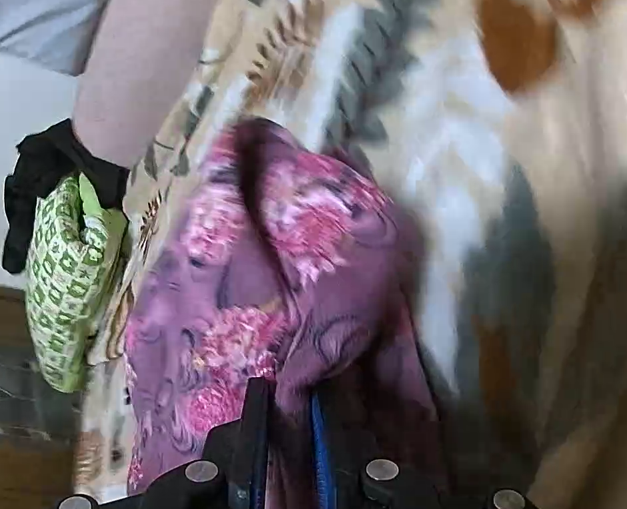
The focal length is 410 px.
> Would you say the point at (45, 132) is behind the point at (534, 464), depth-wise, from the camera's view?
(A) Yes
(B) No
(A)
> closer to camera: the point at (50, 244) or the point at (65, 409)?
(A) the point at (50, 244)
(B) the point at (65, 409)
(A)
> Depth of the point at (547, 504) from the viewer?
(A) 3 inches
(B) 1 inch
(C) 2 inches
(A)
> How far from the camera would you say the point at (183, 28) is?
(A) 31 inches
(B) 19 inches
(B)
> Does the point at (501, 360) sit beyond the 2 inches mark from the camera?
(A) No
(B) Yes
(B)
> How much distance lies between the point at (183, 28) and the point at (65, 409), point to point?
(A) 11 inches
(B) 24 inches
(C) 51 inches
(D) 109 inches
(C)
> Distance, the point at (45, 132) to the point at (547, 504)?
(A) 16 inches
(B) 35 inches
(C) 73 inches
(B)
